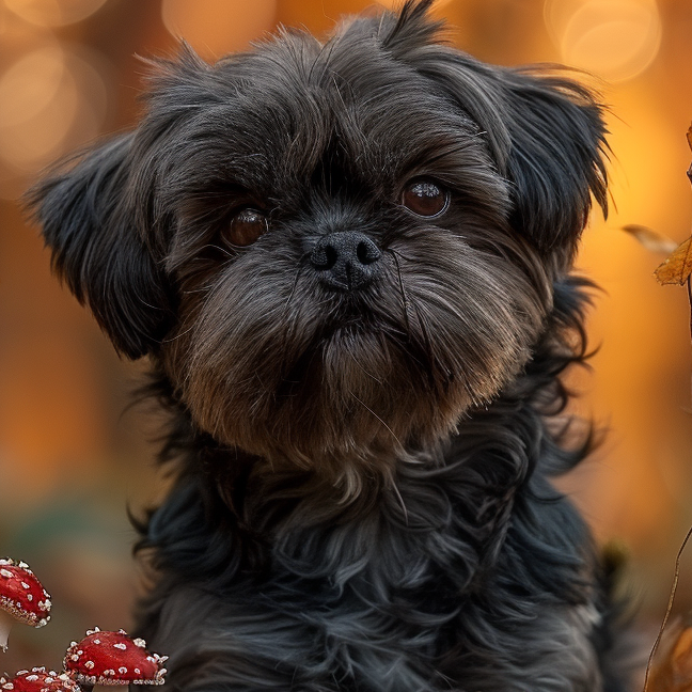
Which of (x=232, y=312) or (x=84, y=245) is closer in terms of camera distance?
(x=232, y=312)

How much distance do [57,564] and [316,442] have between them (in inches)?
242

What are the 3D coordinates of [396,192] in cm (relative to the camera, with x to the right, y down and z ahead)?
(13, -40, 307)

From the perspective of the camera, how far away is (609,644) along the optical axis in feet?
12.5

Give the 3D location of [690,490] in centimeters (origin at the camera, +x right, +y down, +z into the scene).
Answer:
(277, 117, 941)

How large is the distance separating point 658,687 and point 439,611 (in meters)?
0.60

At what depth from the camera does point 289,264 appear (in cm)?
293

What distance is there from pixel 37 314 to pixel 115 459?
2.62 m

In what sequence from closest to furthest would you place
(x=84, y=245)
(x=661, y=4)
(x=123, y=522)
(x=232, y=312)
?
1. (x=232, y=312)
2. (x=84, y=245)
3. (x=123, y=522)
4. (x=661, y=4)

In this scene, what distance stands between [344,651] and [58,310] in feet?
45.5

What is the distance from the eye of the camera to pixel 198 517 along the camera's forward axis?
131 inches

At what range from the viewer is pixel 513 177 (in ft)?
10.5

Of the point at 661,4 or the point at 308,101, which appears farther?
the point at 661,4

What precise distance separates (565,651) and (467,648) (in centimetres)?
26

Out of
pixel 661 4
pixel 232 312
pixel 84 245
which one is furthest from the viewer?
pixel 661 4

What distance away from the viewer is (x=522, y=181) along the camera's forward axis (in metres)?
3.19

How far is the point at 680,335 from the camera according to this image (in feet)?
45.4

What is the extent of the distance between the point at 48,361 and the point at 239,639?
13.8 m

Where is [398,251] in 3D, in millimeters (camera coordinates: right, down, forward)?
(132, -236, 2955)

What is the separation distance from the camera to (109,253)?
3.36m

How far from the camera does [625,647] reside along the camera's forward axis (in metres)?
3.98

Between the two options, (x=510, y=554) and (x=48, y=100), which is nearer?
(x=510, y=554)

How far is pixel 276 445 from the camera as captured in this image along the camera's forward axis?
3.10 metres
